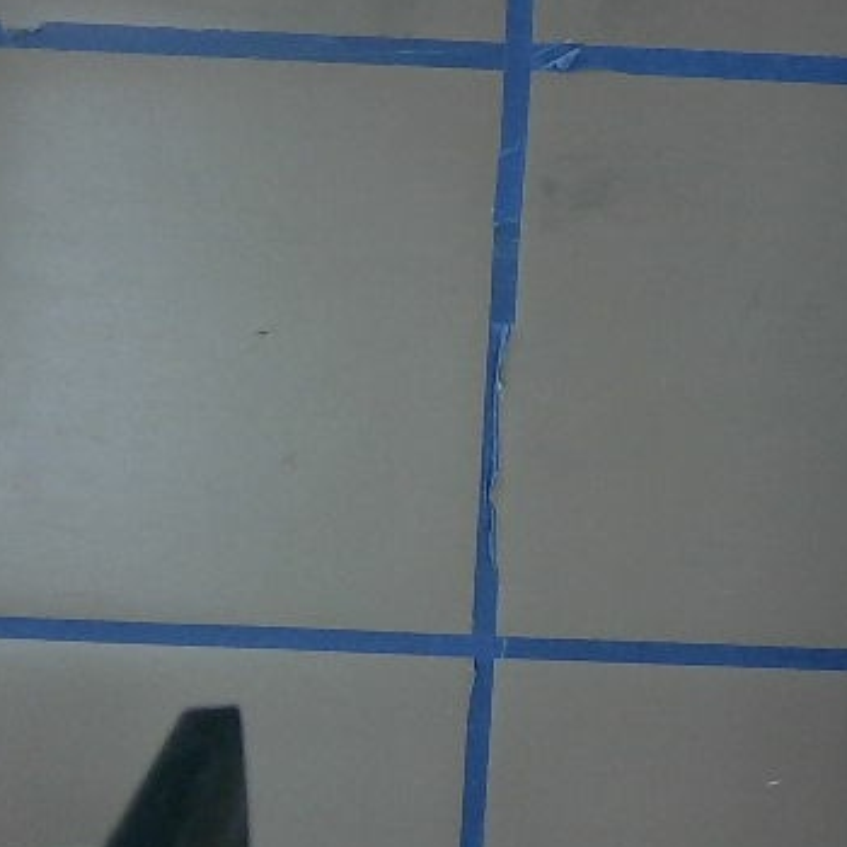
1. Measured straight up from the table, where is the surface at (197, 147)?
Approximately 0.0 cm.
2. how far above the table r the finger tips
Approximately 28.6 cm.
